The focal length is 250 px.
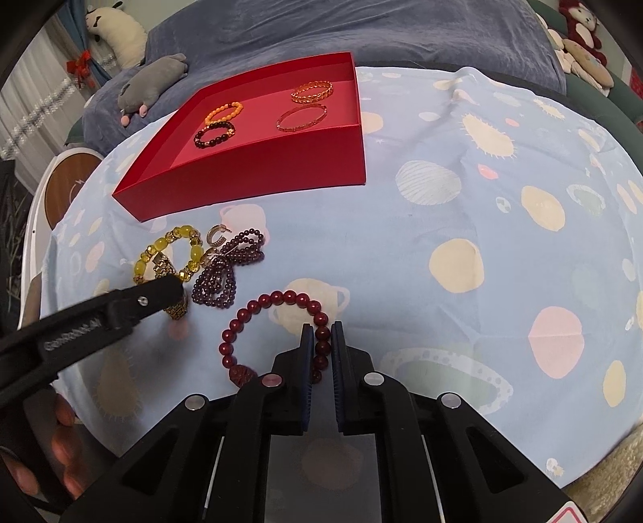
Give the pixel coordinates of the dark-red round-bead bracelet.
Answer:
(277, 305)

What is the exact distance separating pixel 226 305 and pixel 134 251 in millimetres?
142

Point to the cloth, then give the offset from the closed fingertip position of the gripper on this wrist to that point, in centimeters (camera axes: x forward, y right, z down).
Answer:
(461, 250), offset (0.2, 8.1, -4.9)

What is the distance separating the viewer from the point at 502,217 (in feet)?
0.44

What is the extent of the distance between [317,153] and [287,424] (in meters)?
0.15

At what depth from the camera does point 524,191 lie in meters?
0.14

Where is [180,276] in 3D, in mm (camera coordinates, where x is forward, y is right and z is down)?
(164, -106, 4)

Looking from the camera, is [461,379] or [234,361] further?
[234,361]

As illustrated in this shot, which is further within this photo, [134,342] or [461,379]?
[134,342]

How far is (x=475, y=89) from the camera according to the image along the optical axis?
220mm

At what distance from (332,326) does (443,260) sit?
73 mm

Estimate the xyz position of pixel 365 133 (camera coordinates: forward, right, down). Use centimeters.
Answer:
(20.4, 3.9, -12.7)

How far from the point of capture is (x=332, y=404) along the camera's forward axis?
108 mm

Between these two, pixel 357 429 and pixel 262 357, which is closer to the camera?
pixel 357 429

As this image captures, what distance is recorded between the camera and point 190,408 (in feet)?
0.20

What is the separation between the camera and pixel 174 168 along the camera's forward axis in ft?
0.50

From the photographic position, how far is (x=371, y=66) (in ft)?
1.05

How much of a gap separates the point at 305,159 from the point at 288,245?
0.190ft

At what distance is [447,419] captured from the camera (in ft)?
0.18
